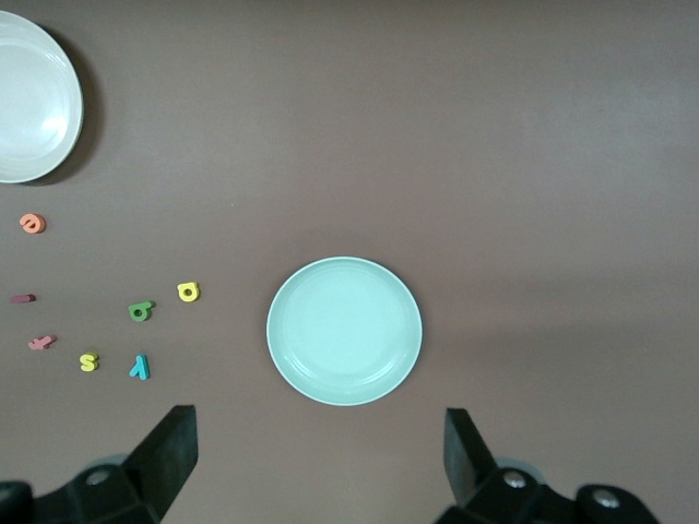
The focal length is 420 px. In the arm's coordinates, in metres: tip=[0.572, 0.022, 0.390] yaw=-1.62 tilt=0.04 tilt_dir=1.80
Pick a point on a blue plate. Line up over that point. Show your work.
Blue plate: at (343, 321)
Spot straight below the gripper: (353, 272)
Error right in the picture ≈ -0.014 m
Error up in the picture ≈ -0.066 m
Picture right, in the arm's axes = (cos(yaw), sin(yaw)) = (cos(-1.62), sin(-1.62)) = (-0.049, -0.999)
Picture up, in the arm's axes = (-sin(yaw), cos(yaw)) = (0.999, -0.049)
Move = error right · picture right + error up · picture up = -0.014 · (-0.049, -0.999) + (-0.066) · (0.999, -0.049) = (-0.065, 0.017) m
Goal = tip + move = (0.572, 0.022) + (-0.065, 0.017) = (0.507, 0.039) m
Distance to move = √((-0.065)² + 0.017²) = 0.067 m
Lined up before the move (within 0.02 m)? 0.067 ≥ 0.02, so no
